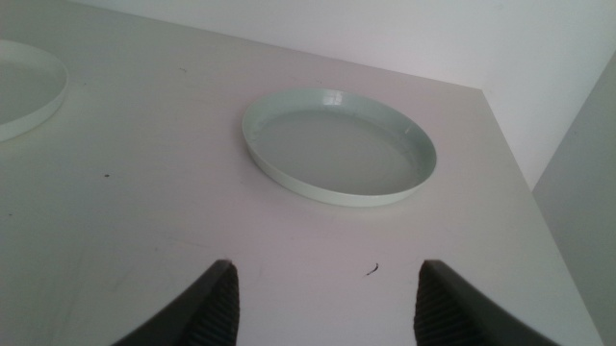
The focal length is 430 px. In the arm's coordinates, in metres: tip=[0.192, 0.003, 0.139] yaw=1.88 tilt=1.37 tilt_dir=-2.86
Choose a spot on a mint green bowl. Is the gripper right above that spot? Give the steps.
Mint green bowl: pixel (337, 144)
Going straight down, the gripper lands: below the image
Gap right in the image ≈ 0.038 m
Gap up in the image ≈ 0.297 m
Image right, in the arm's axes = (cos(yaw), sin(yaw)) = (cos(1.88), sin(1.88)) = (-0.304, 0.953)
Image up, in the arm's axes = (-sin(yaw), cos(yaw)) = (-0.953, -0.304)
Move = gap right · image right + gap up · image up = 0.038 · (-0.304, 0.953) + 0.297 · (-0.953, -0.304) = (-0.295, -0.054) m
Target = tip + move = (0.192, 0.003) + (-0.295, -0.054) = (-0.103, -0.051) m
Length of the move = √((-0.295)² + (-0.054)²) = 0.300 m
Lined up (within 0.02 m)? 0.300 ≥ 0.02, so no
